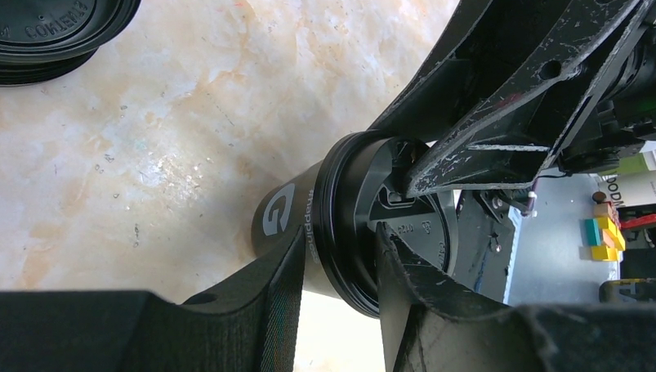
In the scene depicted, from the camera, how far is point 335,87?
0.958ft

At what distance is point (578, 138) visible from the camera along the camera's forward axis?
35.2 cm

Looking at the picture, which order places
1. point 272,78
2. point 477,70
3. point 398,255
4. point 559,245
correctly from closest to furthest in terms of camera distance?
1. point 398,255
2. point 477,70
3. point 272,78
4. point 559,245

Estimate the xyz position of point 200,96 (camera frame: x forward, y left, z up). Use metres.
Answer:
(0.215, 0.077, 0.054)

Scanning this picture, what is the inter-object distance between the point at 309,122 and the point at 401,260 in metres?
0.184

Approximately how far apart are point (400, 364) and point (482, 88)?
0.544ft

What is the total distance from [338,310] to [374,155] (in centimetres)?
15.0

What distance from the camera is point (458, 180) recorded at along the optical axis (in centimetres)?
17.2

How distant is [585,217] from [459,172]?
0.666 m

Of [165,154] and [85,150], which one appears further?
[165,154]

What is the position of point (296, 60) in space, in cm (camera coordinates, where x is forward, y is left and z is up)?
(26.9, 2.4, 9.6)

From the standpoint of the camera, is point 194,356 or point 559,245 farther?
point 559,245

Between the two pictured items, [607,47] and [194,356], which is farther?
[607,47]

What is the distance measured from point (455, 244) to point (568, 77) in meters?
0.094

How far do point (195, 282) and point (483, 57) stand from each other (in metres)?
0.199

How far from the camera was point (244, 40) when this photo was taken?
0.795 feet

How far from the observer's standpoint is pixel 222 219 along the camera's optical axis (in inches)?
8.31

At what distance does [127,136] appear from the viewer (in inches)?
7.29

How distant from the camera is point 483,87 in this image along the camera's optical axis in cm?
19.5

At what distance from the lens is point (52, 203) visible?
0.161m

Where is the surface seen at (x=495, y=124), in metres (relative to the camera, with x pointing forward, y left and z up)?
(0.162, -0.078, 0.029)

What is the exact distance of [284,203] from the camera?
18.1 centimetres

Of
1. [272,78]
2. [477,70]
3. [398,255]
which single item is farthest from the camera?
[272,78]
